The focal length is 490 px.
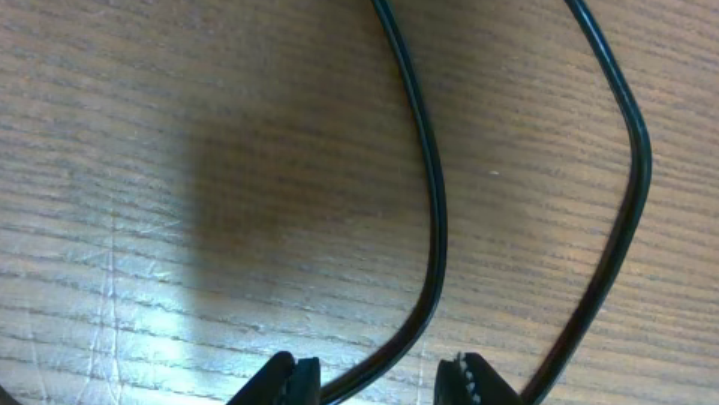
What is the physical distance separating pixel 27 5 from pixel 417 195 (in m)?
0.107

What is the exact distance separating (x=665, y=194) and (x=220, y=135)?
137 millimetres

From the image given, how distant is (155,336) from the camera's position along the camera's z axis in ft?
0.424

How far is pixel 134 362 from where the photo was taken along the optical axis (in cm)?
12.9

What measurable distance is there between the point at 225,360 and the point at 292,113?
0.227 ft

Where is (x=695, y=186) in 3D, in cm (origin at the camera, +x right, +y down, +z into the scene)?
(11.0, -0.5, 15.3)

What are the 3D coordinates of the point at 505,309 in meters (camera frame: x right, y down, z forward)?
(0.044, 0.033, 0.146)

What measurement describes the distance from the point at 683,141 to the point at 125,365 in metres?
0.178

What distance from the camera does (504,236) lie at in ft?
0.471

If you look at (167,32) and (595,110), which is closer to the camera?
(167,32)

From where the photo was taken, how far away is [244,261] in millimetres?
132

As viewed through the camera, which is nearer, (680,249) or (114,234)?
(114,234)

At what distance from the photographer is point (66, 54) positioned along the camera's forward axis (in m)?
0.121

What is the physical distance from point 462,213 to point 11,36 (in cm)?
12.3

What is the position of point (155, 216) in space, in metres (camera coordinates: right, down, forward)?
(-0.053, 0.004, 0.127)

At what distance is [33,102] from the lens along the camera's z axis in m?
0.120

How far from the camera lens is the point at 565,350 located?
0.150 meters

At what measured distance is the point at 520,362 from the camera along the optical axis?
14.8 centimetres

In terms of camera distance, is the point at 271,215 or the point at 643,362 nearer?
the point at 271,215

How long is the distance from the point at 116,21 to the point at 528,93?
112 millimetres

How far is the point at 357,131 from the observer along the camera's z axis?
134 mm
